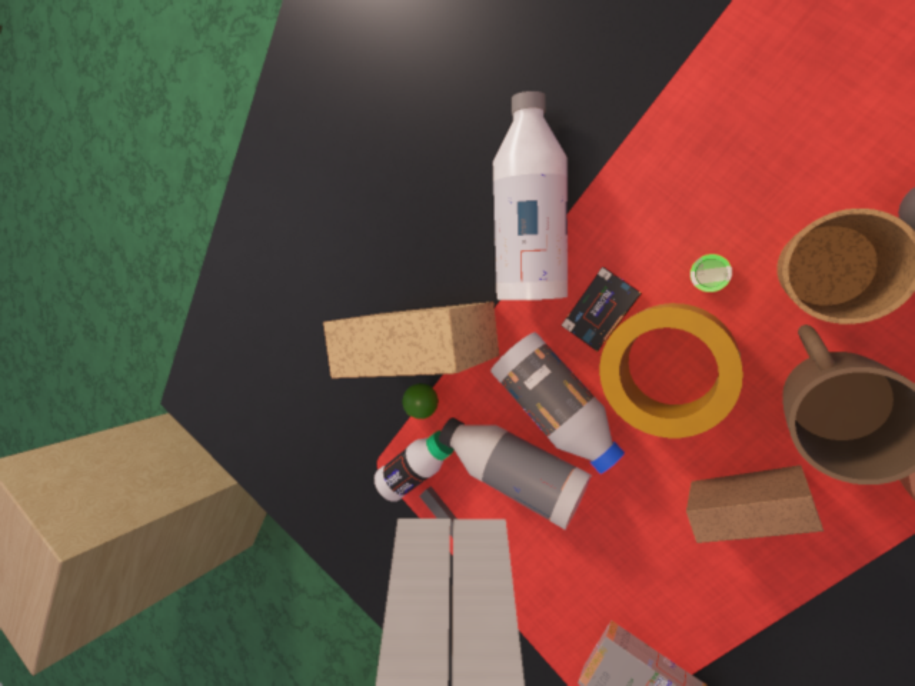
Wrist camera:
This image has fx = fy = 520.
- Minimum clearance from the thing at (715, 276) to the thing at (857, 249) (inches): 1.3
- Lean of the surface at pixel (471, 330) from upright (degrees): 0
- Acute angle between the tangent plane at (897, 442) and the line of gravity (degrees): 1
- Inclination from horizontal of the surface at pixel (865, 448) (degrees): 88
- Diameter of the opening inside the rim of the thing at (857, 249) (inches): 2.6
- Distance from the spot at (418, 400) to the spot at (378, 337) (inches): 3.8
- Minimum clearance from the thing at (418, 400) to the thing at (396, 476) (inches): 0.7
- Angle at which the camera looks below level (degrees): 61
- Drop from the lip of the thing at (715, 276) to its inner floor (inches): 0.5
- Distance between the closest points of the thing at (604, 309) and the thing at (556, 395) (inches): 0.9
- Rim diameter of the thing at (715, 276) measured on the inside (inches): 1.0
